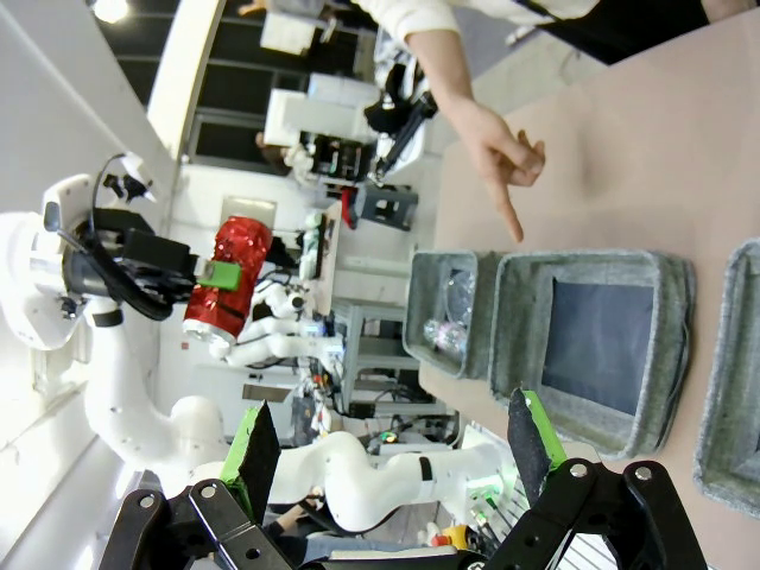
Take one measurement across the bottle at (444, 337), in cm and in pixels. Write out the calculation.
Real size ≈ 5.7 cm
Endpoints: (441, 350), (448, 322)
Size in pixels = √((448 - 441)² + (350 - 322)²) = 29 px
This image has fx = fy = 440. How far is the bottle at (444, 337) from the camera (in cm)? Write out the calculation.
Depth = focal length · real size / size in pixels = 440 · 5.7 / 29 = 86.5 cm
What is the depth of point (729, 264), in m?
0.29
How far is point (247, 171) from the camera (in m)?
5.52
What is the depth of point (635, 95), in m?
0.47
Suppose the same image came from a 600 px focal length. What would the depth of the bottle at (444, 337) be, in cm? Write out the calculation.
Depth = focal length · real size / size in pixels = 600 · 5.7 / 29 = 117.9 cm
